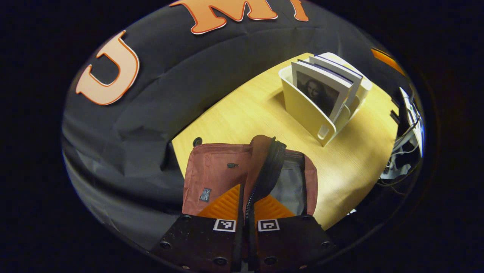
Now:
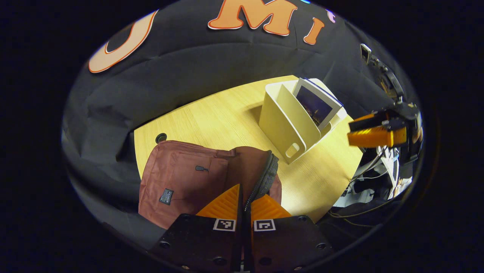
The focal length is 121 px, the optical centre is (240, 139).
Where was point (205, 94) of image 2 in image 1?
[227, 92]
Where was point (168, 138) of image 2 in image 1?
[204, 141]
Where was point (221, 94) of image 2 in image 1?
[242, 88]
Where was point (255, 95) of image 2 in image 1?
[276, 81]
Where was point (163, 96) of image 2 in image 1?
[188, 105]
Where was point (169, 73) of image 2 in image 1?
[183, 84]
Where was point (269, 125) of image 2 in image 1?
[295, 109]
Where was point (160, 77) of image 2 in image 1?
[176, 90]
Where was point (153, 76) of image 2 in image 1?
[170, 91]
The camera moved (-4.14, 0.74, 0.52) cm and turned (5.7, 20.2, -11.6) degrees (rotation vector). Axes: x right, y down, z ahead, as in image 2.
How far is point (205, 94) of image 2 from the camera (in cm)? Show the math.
Same point in image 1: (227, 92)
Lens distortion: too large to triangulate
Depth by eye ≈ 53.9 cm
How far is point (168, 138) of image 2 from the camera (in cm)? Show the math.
Same point in image 1: (204, 141)
Lens distortion: too large to triangulate
Depth by eye ≈ 42.8 cm
